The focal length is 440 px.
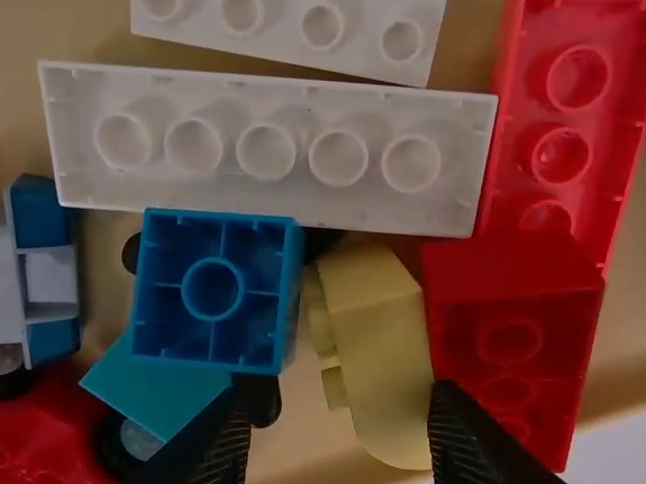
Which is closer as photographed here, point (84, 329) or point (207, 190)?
point (207, 190)

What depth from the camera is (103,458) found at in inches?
4.74

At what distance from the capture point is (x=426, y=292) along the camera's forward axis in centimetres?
9.0

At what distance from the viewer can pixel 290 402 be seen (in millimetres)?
134

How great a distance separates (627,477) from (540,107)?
13.4cm

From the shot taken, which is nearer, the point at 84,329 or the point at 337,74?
the point at 337,74

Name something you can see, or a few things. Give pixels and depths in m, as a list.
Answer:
- blue block (214, 291): 0.092 m
- red block (519, 347): 0.086 m
- pale yellow curved block (384, 358): 0.088 m

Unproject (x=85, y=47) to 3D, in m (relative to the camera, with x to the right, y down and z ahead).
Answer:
(-0.057, -0.046, 0.107)

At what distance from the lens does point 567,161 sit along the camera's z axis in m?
0.10

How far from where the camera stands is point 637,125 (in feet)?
0.29

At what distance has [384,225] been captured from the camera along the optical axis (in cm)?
10.1

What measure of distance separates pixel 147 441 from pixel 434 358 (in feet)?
0.26

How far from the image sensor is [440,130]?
9.4cm

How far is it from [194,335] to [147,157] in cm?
4.1

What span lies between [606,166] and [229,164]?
0.276 feet

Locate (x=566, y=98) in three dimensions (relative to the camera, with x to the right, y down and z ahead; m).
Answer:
(0.052, -0.031, 0.091)

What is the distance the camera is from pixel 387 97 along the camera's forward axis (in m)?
0.09

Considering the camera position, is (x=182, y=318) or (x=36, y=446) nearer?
(x=182, y=318)
